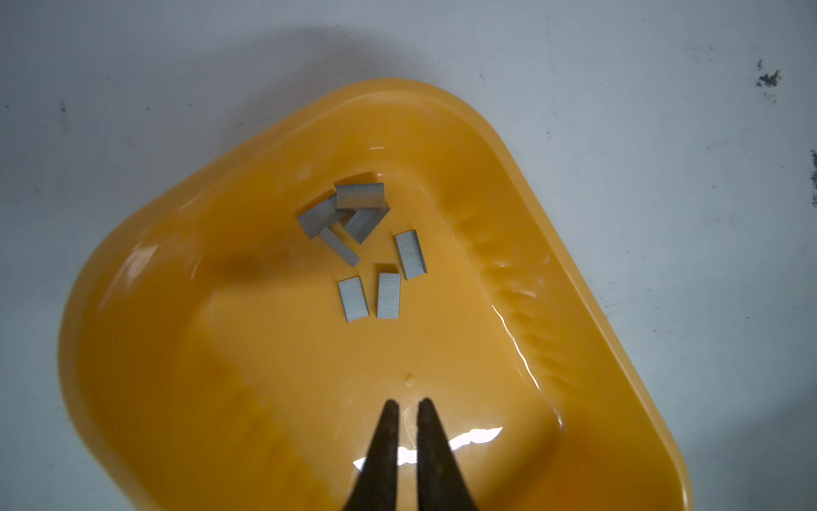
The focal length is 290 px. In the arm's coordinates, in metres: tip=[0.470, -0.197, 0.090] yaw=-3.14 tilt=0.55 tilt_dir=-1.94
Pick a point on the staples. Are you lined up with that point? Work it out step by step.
Staples: at (352, 305)
Going straight down, the gripper lands at: (376, 351)
Error right in the image ≈ -0.014 m
Error up in the image ≈ 0.025 m
Image right, in the arm's axes = (cos(yaw), sin(yaw)) = (cos(-3.14), sin(-3.14)) = (-1.000, -0.002)
Image up, in the arm's axes = (-sin(yaw), cos(yaw)) = (0.002, -1.000)
Move = error right * image right + error up * image up = -0.014 * (-1.000, -0.002) + 0.025 * (0.002, -1.000) = (0.014, -0.025) m
New position = tip + move = (0.470, -0.197) + (0.014, -0.025) = (0.484, -0.222) m
Distance to move = sqrt(0.014^2 + (-0.025)^2) = 0.029 m
Lined up (within 0.02 m)? 0.029 >= 0.02, so no
